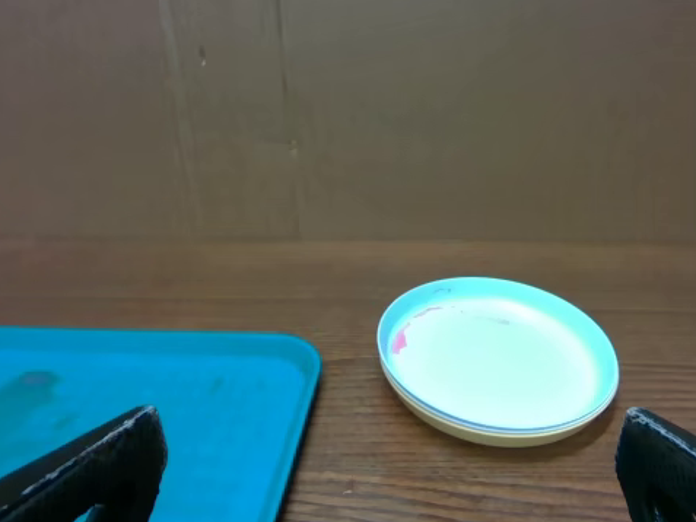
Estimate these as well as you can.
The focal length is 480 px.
what is distance of the point at (x=580, y=282) to the camera
Depth: 49.9 centimetres.
How far back from the lens is the point at (x=326, y=438)?
It's roughly 33.3 centimetres from the lens.
Is the point at (x=283, y=350) at less than 70 centimetres from the camera?
yep
Depth of the point at (x=451, y=41) from the viewer?
That's 52.1 centimetres.
How far would I have to move to get from the point at (x=451, y=41) to the point at (x=580, y=282) in a straight line?
Roughly 30.4 centimetres.
Who's farther from the camera here, the point at (x=16, y=139) or the point at (x=616, y=289)?
My answer is the point at (x=16, y=139).
